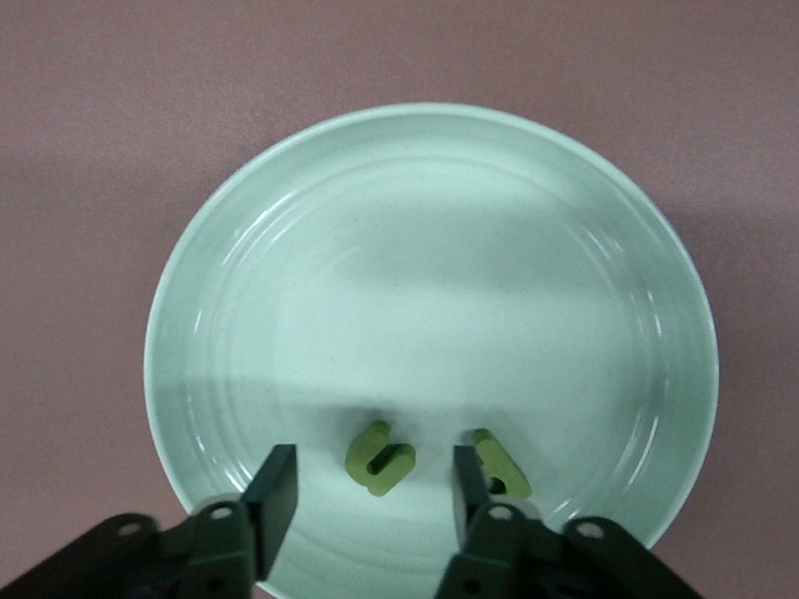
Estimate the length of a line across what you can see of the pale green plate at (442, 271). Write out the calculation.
Real size ≈ 19.4 cm
Opposite edges: (149, 412), (699, 282)
Size in the image = √((699 − 149)² + (412 − 282)²) = 565 px
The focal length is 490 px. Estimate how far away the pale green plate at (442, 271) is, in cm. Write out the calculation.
Depth = focal length × real size ÷ size in the image = 490 × 19.4 ÷ 565 = 16.8 cm
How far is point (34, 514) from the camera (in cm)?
21.9
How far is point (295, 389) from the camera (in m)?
0.20
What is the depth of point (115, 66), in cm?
17.6
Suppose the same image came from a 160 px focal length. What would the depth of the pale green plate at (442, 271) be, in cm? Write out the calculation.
Depth = focal length × real size ÷ size in the image = 160 × 19.4 ÷ 565 = 5.5 cm
